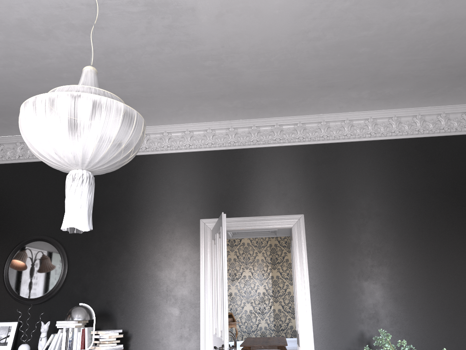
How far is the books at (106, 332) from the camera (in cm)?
492.8
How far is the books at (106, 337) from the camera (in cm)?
493.1
